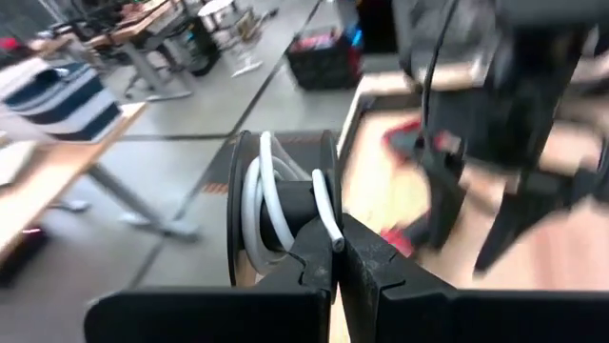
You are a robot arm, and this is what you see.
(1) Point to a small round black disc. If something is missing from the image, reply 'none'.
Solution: (298, 201)
